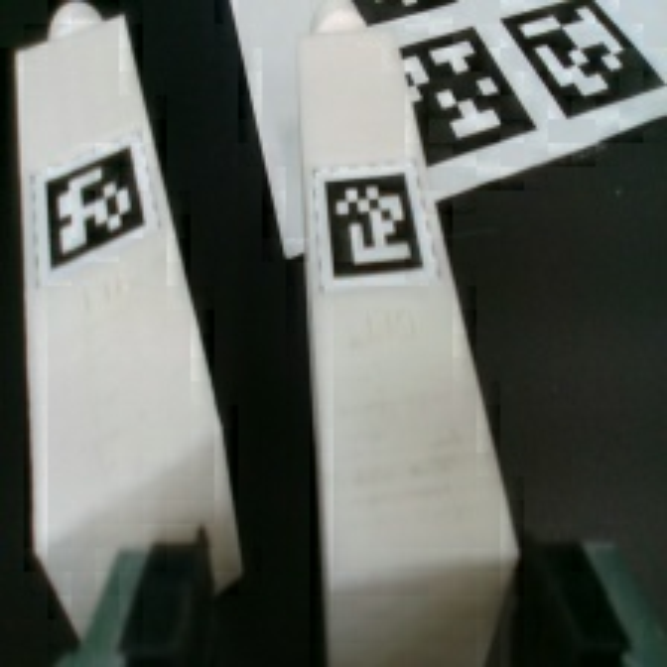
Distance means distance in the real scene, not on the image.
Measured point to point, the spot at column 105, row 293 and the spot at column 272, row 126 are 89 mm apart.
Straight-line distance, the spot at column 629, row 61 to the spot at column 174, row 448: 201 mm.
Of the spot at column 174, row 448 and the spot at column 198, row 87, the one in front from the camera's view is the spot at column 174, row 448.
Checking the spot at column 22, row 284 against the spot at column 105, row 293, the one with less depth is the spot at column 105, row 293.
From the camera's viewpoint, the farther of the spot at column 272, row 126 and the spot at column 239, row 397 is the spot at column 272, row 126.
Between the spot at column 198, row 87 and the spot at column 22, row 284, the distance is 76 mm.
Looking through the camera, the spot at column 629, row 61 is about 196 mm away.
